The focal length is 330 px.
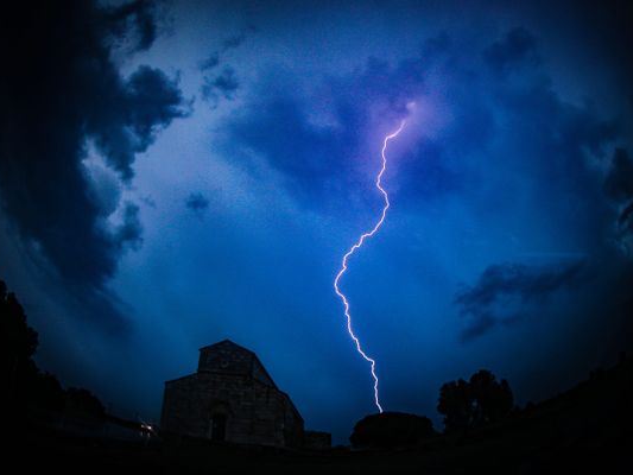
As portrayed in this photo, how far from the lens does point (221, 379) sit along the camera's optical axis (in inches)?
1167

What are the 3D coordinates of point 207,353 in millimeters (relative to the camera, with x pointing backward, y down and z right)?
(-32461, 11735, -10938)

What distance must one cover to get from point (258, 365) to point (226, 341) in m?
5.30

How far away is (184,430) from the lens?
88.7 feet

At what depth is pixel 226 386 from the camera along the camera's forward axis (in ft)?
96.8

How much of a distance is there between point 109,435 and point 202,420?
14.6m

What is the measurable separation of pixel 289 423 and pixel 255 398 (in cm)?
553

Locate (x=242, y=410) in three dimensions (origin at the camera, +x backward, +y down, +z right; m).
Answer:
(-28.98, 15.53, -6.57)

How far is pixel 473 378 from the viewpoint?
51145 mm

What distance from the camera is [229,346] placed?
3318 cm

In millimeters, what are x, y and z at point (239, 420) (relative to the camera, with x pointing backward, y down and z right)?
(-28614, 16279, -6807)

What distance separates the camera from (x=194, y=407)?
92.0ft

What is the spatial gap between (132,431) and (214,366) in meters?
16.3

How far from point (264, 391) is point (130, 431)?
15.6 meters

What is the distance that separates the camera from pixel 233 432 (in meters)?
28.2

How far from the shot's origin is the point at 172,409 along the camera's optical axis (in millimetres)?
27625

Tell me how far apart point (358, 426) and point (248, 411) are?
3053 cm

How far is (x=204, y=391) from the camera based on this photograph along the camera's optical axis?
28.8 m
